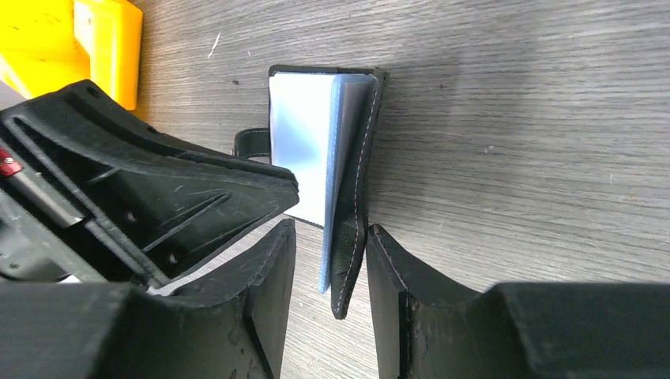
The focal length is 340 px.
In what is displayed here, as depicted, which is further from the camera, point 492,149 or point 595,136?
point 492,149

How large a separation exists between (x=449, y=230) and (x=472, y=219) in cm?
1.4

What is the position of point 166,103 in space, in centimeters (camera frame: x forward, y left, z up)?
(32.8, 16.5, 8.4)

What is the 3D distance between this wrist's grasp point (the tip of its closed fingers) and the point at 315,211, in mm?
59

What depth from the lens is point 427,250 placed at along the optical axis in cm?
19.3

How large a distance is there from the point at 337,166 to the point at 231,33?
0.15 m

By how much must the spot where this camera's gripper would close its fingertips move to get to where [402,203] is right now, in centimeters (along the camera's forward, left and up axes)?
(4.6, -4.1, 1.0)

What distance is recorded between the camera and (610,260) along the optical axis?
14.1 cm

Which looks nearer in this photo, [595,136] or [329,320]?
[595,136]

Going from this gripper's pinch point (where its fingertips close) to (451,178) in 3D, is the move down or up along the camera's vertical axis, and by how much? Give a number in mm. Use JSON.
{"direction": "up", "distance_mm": 23}

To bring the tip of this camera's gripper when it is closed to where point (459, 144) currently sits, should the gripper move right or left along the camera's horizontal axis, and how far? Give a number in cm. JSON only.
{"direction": "right", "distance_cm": 6.3}

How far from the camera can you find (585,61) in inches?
5.12

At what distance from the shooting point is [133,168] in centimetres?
14.8

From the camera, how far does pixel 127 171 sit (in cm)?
15.5

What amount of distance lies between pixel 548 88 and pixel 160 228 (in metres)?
0.19

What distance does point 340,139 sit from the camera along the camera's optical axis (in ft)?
0.53

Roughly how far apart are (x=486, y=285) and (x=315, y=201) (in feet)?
0.34

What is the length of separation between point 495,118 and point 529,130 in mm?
15

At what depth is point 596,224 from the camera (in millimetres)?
141

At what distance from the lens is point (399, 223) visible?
0.20 metres

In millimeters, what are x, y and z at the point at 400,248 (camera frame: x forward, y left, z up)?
(108, -20, -18)

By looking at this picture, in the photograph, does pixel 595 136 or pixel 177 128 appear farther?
pixel 177 128

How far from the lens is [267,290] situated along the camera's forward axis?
0.09 metres

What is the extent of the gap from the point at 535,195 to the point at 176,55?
29.7 centimetres

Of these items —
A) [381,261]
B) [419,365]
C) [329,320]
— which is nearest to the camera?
[419,365]

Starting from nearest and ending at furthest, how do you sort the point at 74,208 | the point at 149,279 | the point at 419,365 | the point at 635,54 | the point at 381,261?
1. the point at 419,365
2. the point at 381,261
3. the point at 635,54
4. the point at 74,208
5. the point at 149,279

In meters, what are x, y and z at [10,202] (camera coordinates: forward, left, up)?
(0.132, 0.127, -0.005)
